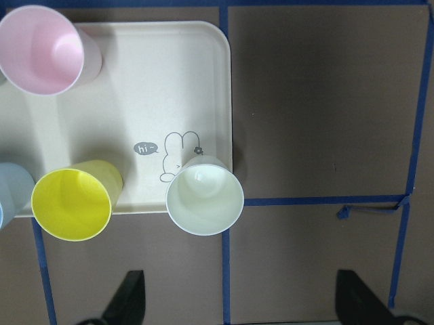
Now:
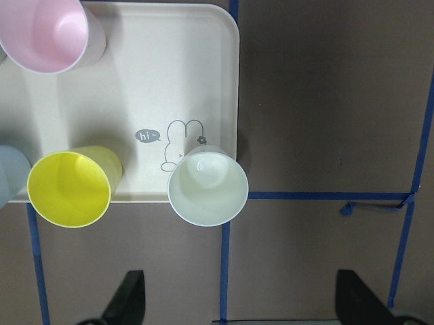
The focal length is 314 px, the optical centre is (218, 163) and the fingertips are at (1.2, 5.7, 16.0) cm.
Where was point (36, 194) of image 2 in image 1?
[40, 210]
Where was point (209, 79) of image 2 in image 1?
[202, 92]
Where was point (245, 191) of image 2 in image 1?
[240, 200]
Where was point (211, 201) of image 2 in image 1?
[209, 210]
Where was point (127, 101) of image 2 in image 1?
[124, 116]
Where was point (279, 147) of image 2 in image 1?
[274, 155]
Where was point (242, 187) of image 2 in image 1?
[238, 197]
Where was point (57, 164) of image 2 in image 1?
[60, 180]
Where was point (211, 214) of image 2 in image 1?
[209, 223]
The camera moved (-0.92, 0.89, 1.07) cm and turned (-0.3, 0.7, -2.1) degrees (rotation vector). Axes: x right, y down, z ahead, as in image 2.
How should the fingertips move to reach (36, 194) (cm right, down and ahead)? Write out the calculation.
Match in image 1: (40, 210)
Lens distortion: small
Without the rotation = (40, 210) rotated by (0.3, -0.7, 2.1) degrees = (33, 202)
Disparity in y = 202 - 194 = 8 px, too small to triangulate
Depth by eye ≈ 29.8 cm
Right of the camera = (x - centre x) × depth / focal length = (36 - 218) × 29.8 / 314 = -17.3 cm
Down from the camera = (y - centre y) × depth / focal length = (194 - 163) × 29.8 / 314 = 2.9 cm
From the fingertips = (right, down, depth) - fingertips = (-17.3, 2.9, 29.8) - (1.2, 5.7, 16.0) = (-18.5, -2.8, 13.8) cm
Is that point where the fingertips would close? no
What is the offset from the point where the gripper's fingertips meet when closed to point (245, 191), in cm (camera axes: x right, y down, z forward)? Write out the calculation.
Match in image 1: (240, 200)
Lens distortion: small
Without the rotation = (240, 200) rotated by (0.3, -0.7, 2.1) degrees = (235, 199)
Disparity in x = 235 - 245 = -10 px
Pixels from centre = 235 - 218 = 17 px
Depth = (focal length × move right - pixels from centre × move ahead) / disparity = (314 × (-0.92) - 17 × 1.07) / (-10) = (-288.88 - 18.19) / (-10) = -307.07 / (-10) = 30.7 cm
Right of the camera = (x - centre x) × depth / focal length = (245 - 218) × 30.7 / 314 = 2.6 cm
Down from the camera = (y - centre y) × depth / focal length = (191 - 163) × 30.7 / 314 = 2.7 cm
From the fingertips = (right, down, depth) - fingertips = (2.6, 2.7, 30.7) - (1.2, 5.7, 16.0) = (1.4, -3.0, 14.7) cm
Is that point where the fingertips would close? no
